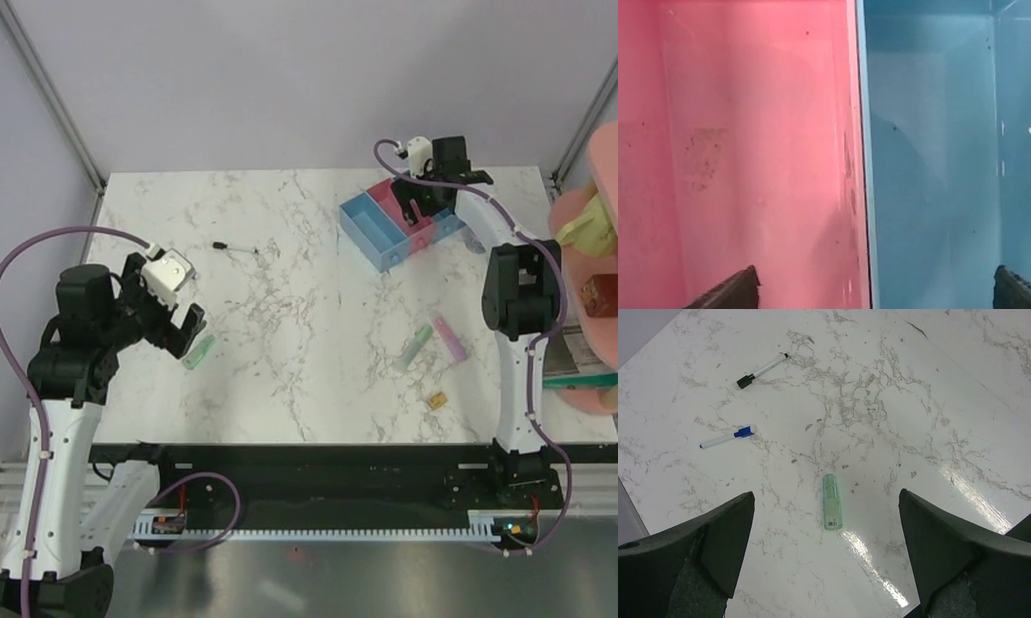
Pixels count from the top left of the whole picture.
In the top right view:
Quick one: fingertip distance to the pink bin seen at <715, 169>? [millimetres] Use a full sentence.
The pink bin seen at <715, 169> sits 92 mm from the gripper's fingertips.
